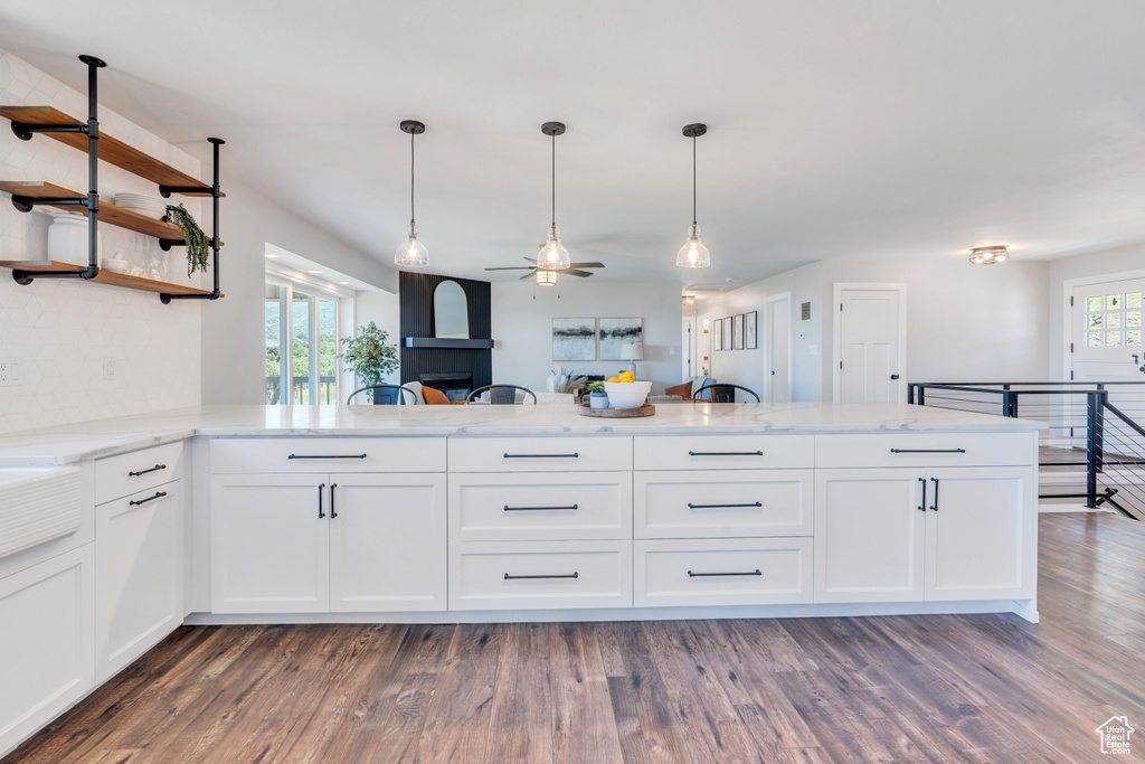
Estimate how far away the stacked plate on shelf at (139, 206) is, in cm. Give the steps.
Endpoints: (113, 197), (166, 210)
Real size ≈ 23.0 cm
Size in pixels = sqrt((166 - 113)^2 + (210 - 197)^2) = 55 px
Focal length ≈ 570 px
Distance = focal length * real size / size in pixels = 570 * 23.0 / 55 = 238.4 cm
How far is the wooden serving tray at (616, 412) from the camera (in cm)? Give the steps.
Endpoints: (578, 410), (655, 410)
Real size ≈ 33.7 cm
Size in pixels = 655 - 578 = 77 px
Distance = focal length * real size / size in pixels = 570 * 33.7 / 77 = 249.5 cm
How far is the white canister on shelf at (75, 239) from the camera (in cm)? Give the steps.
Endpoints: (74, 212), (74, 264)
Real size ≈ 19.6 cm
Size in pixels = 264 - 212 = 52 px
Distance = focal length * real size / size in pixels = 570 * 19.6 / 52 = 214.8 cm
